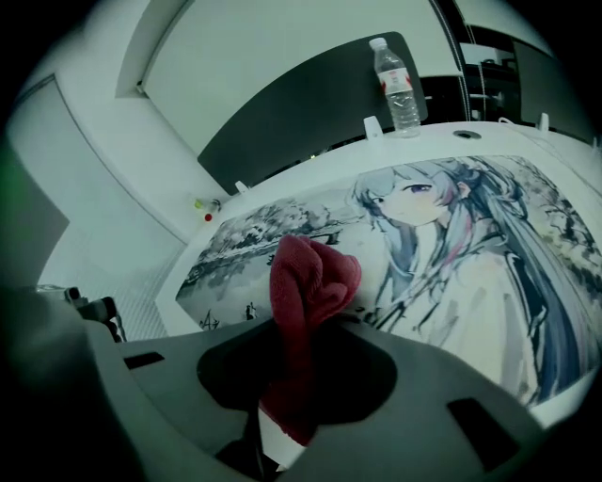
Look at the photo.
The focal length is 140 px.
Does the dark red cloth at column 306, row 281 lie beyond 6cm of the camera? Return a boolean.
true
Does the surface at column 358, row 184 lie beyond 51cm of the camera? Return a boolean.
false
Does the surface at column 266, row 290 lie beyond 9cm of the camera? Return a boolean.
true
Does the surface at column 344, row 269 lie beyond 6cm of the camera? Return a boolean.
true
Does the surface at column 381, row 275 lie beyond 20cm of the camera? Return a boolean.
false
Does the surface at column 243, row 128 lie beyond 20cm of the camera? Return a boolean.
true
